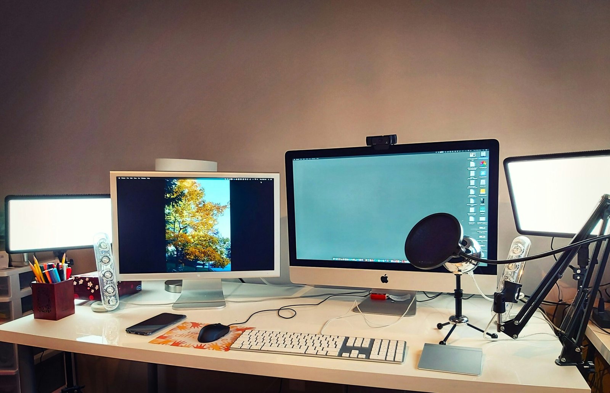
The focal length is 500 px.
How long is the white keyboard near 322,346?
1.3 feet
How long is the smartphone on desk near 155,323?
0.5 feet
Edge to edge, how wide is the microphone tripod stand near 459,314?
0.5 feet
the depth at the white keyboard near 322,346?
3.7 feet
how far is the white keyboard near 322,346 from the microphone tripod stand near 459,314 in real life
1.2 feet
